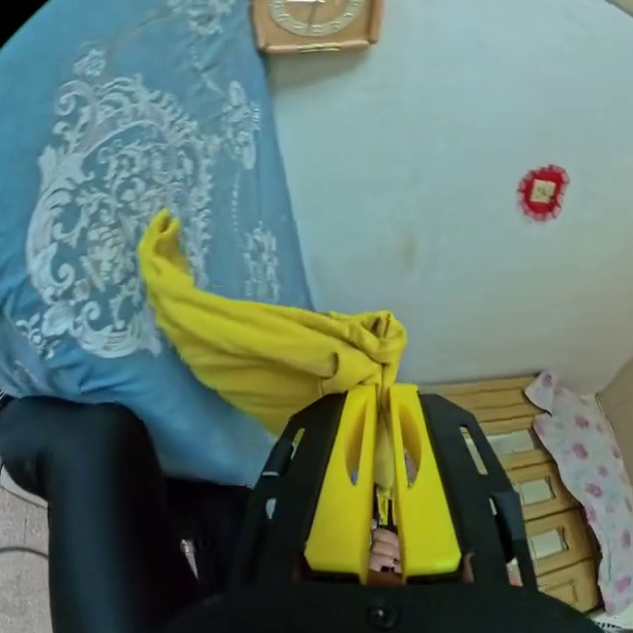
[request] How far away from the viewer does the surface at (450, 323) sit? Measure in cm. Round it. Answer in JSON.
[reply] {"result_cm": 212}
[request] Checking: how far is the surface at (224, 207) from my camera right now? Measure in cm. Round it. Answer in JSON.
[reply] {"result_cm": 84}
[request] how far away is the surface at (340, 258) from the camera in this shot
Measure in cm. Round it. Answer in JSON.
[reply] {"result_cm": 182}
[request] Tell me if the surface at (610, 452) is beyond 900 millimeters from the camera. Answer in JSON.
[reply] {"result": true}
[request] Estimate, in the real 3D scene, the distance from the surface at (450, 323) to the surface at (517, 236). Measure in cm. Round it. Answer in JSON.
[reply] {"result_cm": 85}
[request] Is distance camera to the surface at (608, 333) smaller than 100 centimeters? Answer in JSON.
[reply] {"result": false}
